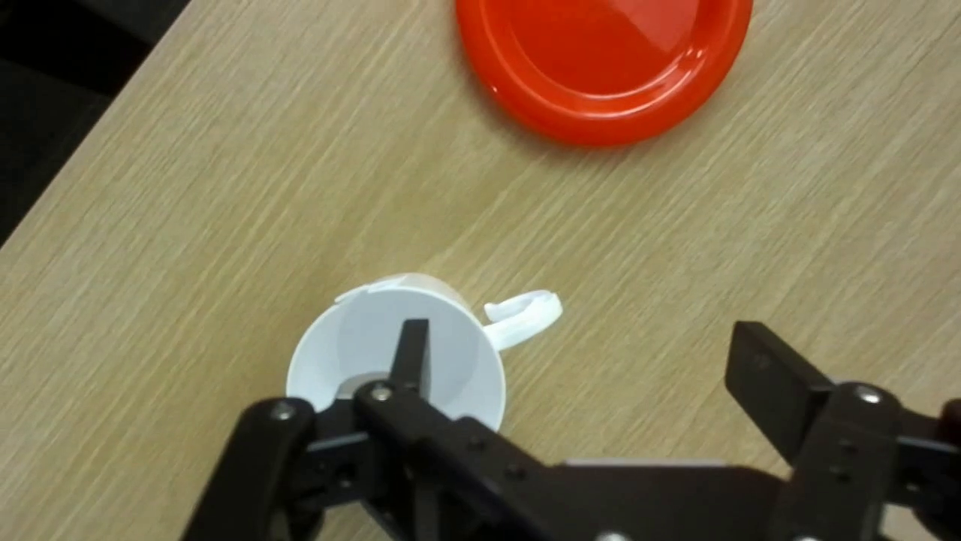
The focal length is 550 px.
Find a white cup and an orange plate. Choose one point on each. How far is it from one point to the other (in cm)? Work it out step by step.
White cup: pixel (341, 359), depth ≈ 18.2 cm
Orange plate: pixel (602, 68), depth ≈ 25.3 cm
Difference across the image ≈ 15.9 cm
Depth difference = 25.3 - 18.2 = 7.1 cm
Straight-line distance = √(difference across the image² + depth difference²) = √(15.9² + 7.1²) = 17.4 cm
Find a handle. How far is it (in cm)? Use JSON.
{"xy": [528, 312], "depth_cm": 19.4}
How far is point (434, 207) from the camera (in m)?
0.258
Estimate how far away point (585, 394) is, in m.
0.271
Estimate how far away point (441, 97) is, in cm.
25.3
